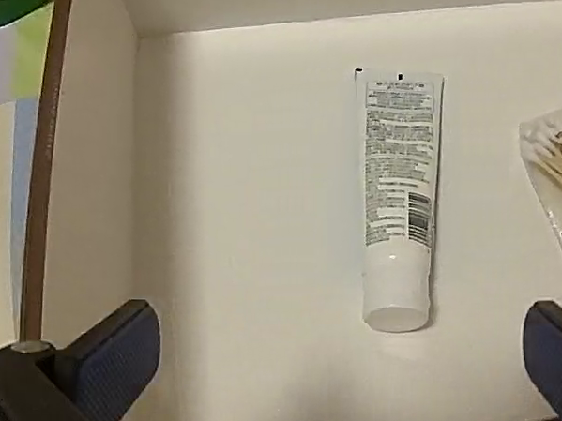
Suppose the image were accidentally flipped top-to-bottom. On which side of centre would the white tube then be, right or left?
right
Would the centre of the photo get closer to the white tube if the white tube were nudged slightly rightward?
no
